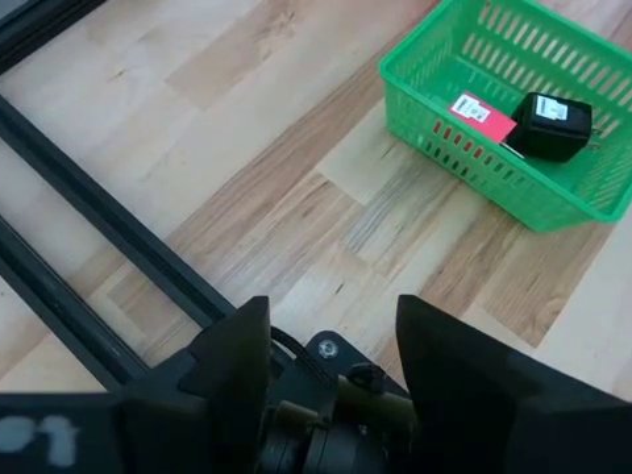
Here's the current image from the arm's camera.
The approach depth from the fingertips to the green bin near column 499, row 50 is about 22.8 centimetres.
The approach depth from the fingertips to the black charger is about 17.7 centimetres.
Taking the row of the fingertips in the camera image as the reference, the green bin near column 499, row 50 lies above it.
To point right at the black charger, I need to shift 14.7 centimetres to the right and 2.6 centimetres up.
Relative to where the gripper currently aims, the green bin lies 12.9 centimetres to the right and 8.0 centimetres up.
